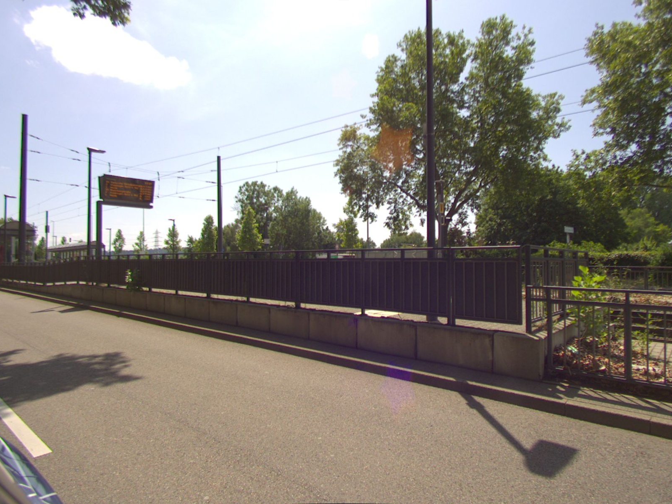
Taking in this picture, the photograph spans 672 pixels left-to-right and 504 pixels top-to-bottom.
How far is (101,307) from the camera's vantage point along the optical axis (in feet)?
39.1

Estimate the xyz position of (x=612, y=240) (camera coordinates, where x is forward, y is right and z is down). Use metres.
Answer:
(66.55, 44.70, -1.90)

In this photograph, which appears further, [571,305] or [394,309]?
[394,309]

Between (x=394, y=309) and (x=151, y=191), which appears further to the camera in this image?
(x=151, y=191)

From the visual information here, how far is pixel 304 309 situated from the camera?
22.6 ft

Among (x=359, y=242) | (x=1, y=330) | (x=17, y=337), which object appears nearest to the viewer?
(x=17, y=337)

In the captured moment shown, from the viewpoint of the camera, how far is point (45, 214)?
1773cm

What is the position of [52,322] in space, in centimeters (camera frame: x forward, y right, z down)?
(1019, -677, 163)

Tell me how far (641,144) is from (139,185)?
78.3ft

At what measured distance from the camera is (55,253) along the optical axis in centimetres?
6019

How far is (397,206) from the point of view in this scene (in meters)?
36.3

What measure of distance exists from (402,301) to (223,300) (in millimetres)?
4467

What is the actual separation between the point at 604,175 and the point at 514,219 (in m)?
32.3

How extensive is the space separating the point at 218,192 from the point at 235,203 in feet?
155

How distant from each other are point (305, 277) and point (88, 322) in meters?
6.25

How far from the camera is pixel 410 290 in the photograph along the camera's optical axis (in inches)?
214

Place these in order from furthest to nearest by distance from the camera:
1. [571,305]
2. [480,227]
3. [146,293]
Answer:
[480,227]
[146,293]
[571,305]

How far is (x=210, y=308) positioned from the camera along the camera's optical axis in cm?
861

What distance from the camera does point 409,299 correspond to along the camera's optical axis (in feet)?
18.1

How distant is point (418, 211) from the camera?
34.6 m

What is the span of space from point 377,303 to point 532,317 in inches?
81.3

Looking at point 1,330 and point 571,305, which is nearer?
point 571,305

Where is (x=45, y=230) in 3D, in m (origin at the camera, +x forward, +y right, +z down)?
(17.81, -12.10, -0.86)
